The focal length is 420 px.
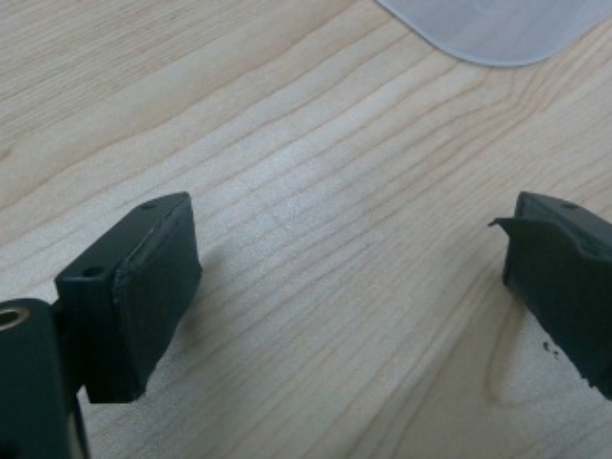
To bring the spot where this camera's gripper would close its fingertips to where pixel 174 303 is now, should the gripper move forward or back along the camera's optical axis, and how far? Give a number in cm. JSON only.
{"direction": "back", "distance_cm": 2.8}

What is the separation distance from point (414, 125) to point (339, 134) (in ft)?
0.074

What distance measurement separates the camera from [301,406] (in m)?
0.092

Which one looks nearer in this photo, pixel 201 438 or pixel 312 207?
pixel 201 438

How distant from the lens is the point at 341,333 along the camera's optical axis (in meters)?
0.099

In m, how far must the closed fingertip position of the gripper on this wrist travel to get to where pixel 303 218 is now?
0.016

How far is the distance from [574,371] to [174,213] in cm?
9.6

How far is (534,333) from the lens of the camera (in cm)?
9.7

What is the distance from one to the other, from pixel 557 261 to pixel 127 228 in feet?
0.270

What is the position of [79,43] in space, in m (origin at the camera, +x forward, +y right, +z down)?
(0.140, -0.075, -0.062)

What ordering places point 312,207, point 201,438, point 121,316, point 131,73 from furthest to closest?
1. point 131,73
2. point 312,207
3. point 201,438
4. point 121,316

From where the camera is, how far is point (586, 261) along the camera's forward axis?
7.1 centimetres

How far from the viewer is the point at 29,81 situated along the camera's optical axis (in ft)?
0.439

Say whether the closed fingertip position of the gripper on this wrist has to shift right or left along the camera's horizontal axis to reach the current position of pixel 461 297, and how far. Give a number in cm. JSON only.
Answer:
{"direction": "right", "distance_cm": 2.4}

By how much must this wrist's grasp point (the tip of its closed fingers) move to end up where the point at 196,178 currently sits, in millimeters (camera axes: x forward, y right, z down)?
(6, -45, -16)

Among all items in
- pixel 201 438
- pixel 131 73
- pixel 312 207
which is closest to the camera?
pixel 201 438

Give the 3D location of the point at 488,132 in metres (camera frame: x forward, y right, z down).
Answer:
(0.121, 0.054, -0.029)

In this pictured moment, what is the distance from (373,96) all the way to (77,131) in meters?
0.089

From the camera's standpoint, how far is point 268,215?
112 millimetres

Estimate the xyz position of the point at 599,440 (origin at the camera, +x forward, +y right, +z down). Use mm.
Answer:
(87, 64, 46)

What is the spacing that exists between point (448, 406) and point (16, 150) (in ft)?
0.444

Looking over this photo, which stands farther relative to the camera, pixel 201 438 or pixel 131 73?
pixel 131 73

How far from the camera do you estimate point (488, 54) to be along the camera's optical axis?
0.132 metres

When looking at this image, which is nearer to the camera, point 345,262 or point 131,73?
point 345,262

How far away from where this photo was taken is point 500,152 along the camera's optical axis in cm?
11.8

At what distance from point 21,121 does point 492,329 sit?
0.475 feet

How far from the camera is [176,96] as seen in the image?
0.425ft
